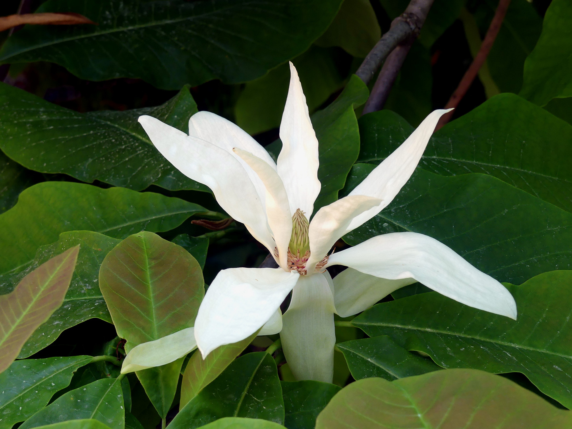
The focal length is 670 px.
What depth does the camera see the drooping white petal at (427,270) at? Answer in a sentence.
The camera is 31.4 centimetres from the drooping white petal at (427,270).
depth of the dark green leaf at (153,302)
Tell me briefly.
Approximately 36.0 centimetres.
Tell me if the white magnolia flower is beyond 50 centimetres from the camera. Return a boolean.
False
Need depth of the green pistil cone from the camera. Tell me briefly.
Close to 37.2 centimetres.
Distance from camera to the spot at pixel (401,312): does it exceed 50 centimetres? Return a boolean.
False
What distance is the spot at pixel (452,136) from the camera at? Answer in a sentence.
I'd say 53.7 centimetres.
Which is nearer to us in this shot, the spot at pixel (112,227) or the spot at pixel (242,368)? Answer in a sentence.
It's the spot at pixel (242,368).
